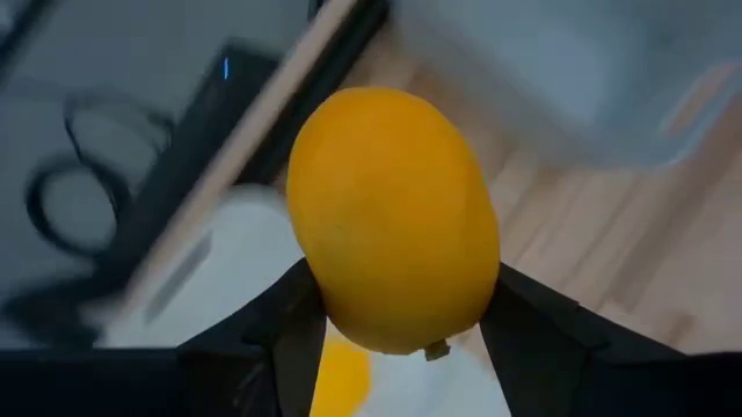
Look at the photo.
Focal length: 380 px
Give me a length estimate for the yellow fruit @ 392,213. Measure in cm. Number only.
6.6

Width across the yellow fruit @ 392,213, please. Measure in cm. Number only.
4.7

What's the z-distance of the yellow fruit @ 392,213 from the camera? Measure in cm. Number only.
8.3

